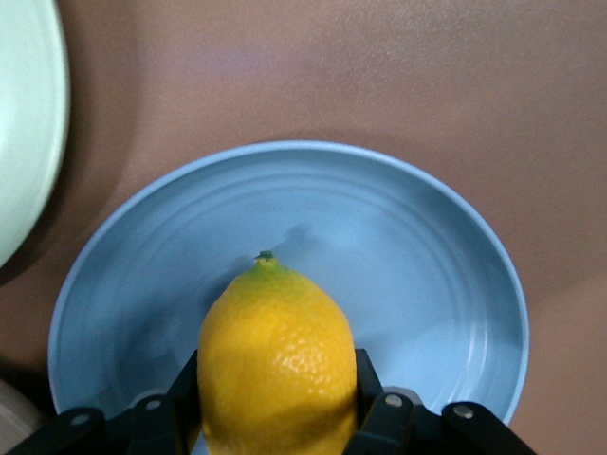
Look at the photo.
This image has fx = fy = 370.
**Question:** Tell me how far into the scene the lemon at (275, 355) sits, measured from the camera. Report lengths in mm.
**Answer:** 107 millimetres

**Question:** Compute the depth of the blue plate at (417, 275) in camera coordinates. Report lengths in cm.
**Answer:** 15.8 centimetres

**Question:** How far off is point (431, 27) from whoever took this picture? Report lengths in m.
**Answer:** 0.143 metres

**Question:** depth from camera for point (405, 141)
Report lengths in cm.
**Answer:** 15.4 centimetres

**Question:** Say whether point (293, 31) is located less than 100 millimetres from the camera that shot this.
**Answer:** Nope

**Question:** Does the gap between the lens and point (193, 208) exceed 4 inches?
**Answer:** Yep

